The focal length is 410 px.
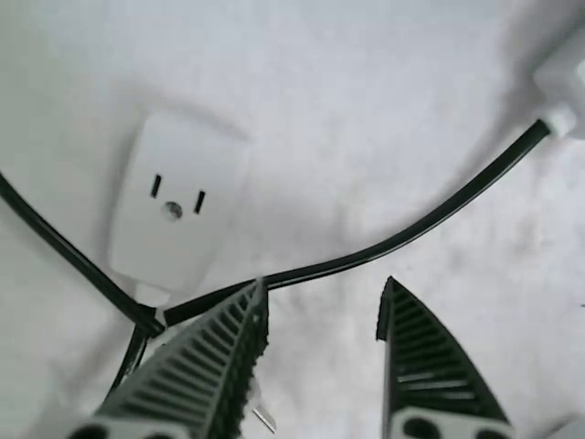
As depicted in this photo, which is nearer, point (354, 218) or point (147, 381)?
point (147, 381)

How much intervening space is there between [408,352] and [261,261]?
54mm

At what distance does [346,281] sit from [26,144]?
0.341 ft

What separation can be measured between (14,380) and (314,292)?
0.106 metres

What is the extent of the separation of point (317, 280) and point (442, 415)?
0.203 ft

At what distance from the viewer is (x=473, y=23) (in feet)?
0.374

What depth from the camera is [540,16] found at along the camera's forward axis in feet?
0.371

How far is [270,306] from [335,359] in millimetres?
30

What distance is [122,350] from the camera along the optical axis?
0.137 m

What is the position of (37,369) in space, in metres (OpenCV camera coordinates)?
(-0.082, 0.052, 0.139)

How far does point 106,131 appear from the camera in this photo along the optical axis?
0.120 m

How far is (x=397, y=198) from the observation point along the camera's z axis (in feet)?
0.416

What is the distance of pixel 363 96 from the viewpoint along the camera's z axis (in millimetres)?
119

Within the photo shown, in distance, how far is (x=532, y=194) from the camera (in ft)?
0.413

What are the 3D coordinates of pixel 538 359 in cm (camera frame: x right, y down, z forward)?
(8.6, 4.9, 14.1)

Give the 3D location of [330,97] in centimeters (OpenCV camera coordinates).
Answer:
(1.3, -3.4, 11.9)

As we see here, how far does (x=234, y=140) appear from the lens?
0.372 ft

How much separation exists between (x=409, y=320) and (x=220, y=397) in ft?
0.156

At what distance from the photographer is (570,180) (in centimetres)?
12.5

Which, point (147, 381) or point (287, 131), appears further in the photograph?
point (287, 131)
